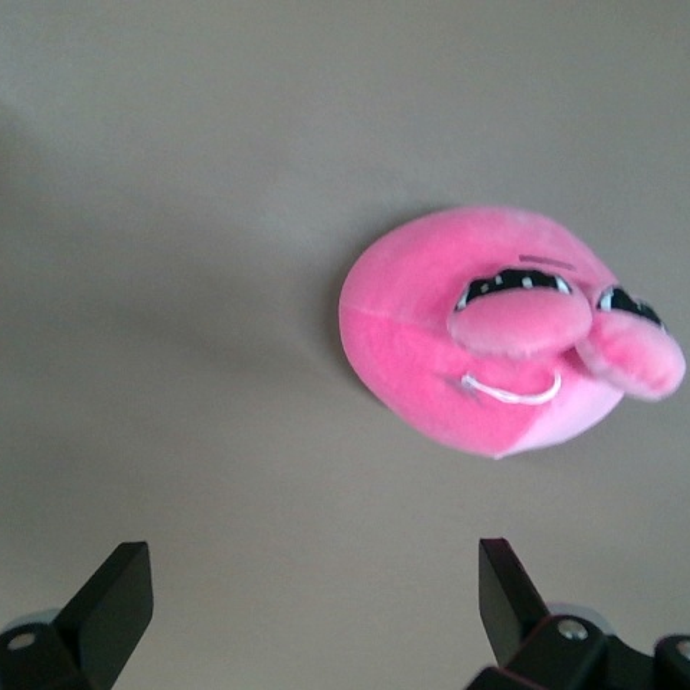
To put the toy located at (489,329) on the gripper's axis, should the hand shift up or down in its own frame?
You'd move up.
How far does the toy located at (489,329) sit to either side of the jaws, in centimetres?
7.1 cm to the right, roughly.
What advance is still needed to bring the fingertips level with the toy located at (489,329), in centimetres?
The toy located at (489,329) is 8.1 cm ahead.
